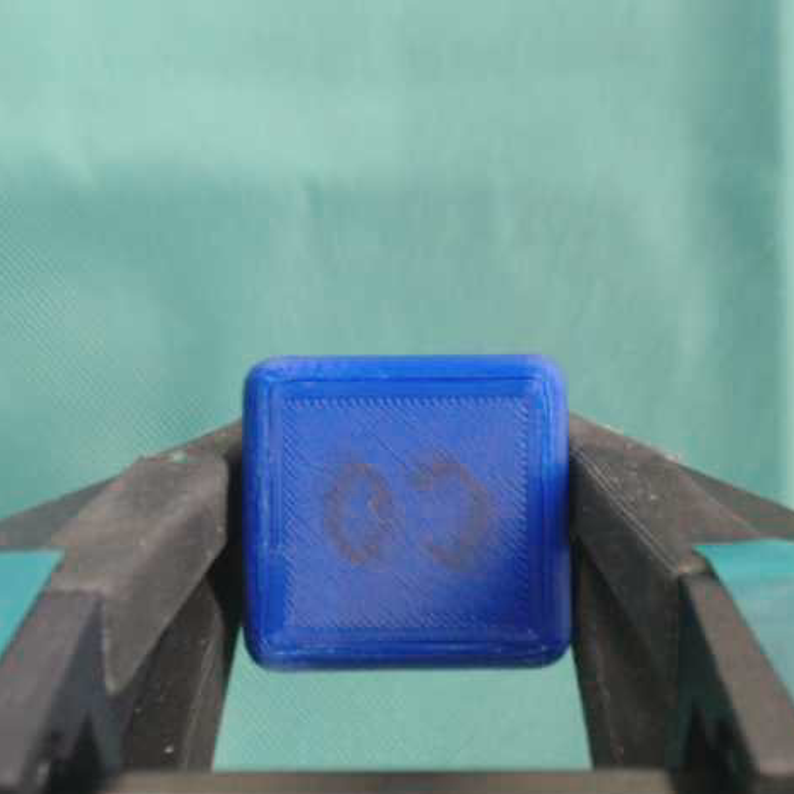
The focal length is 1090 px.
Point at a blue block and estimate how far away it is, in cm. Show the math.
Pixel: (408, 477)
Opposite edges: (244, 513), (564, 510)
Apparent size = sqrt((564 - 244)^2 + (513 - 510)^2) = 320 px
Physical size ≈ 3.9 cm
Depth = focal length * physical size / apparent size = 1090 * 3.9 / 320 = 13.3 cm
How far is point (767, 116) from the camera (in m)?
0.270
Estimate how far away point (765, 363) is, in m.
0.263
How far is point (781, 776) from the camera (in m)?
0.078
